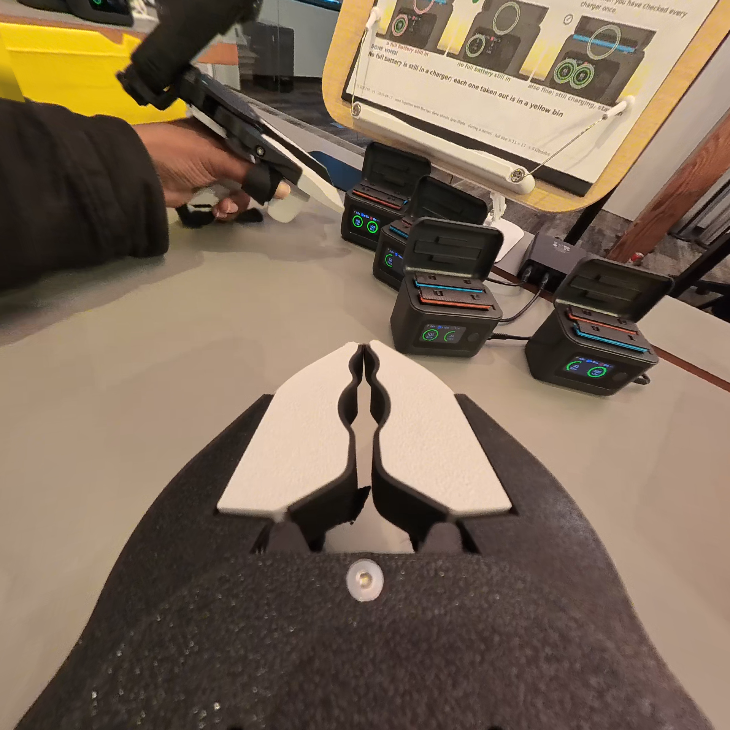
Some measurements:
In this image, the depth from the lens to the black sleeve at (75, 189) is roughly 20.0 cm.
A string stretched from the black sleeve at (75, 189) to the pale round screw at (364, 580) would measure 28.4 cm.
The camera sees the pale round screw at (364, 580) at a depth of 5.2 cm.
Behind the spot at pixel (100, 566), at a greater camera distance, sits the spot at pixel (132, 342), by 8.0 cm.
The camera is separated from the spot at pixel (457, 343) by 24.6 cm.
